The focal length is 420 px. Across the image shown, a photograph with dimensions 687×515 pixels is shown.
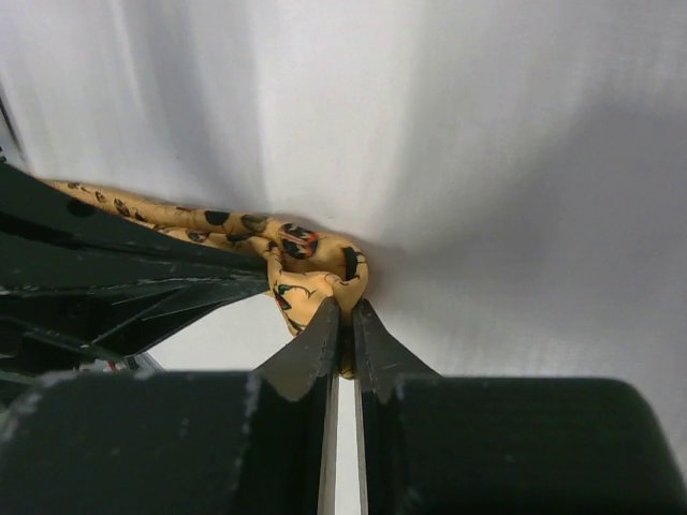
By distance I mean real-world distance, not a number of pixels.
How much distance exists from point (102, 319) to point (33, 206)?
2.03 inches

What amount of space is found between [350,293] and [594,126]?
8.6 cm

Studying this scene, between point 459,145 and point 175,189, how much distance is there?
178mm

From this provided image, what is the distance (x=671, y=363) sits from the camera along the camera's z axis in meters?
0.095

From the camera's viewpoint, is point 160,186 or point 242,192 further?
point 160,186

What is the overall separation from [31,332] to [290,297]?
100 mm

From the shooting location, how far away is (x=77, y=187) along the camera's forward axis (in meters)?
0.326

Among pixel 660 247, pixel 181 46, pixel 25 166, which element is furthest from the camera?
pixel 25 166

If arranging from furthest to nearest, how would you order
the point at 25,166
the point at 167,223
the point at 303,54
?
the point at 25,166 > the point at 167,223 > the point at 303,54

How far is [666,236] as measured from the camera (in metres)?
0.088

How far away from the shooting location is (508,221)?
0.111 metres

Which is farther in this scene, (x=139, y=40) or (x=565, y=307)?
(x=139, y=40)

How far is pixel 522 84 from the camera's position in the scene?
0.097m

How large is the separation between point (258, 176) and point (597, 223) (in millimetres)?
129

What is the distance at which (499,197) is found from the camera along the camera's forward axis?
0.110 metres

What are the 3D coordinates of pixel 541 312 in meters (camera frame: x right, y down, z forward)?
(0.052, 0.014, 0.113)

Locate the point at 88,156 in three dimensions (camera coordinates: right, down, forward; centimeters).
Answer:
(-19.8, -8.0, 31.7)

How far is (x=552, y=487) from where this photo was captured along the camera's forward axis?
3.2 centimetres

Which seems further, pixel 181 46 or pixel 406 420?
pixel 181 46

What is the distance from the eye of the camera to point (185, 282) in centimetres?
17.2

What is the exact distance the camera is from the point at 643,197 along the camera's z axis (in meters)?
0.088

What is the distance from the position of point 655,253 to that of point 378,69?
3.36 inches

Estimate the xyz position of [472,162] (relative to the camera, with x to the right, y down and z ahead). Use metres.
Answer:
(0.033, -0.026, 0.112)
